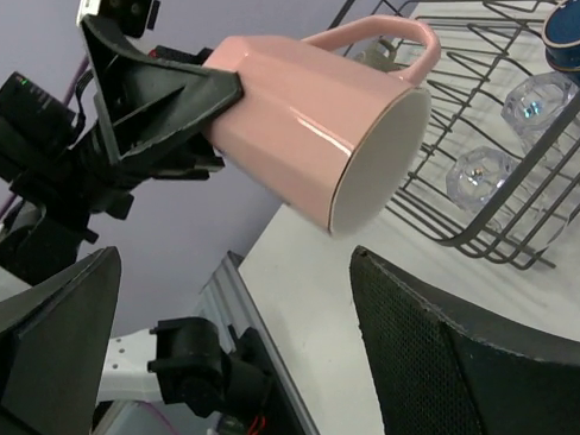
| the dish rack depth value (inches) | 20.8 |
| the dish rack at pixel <490, 33>–the pale pink cup at pixel <326, 128> distance (inches) | 17.4 |
| the pale pink cup grip opening (inches) | 4.2 |
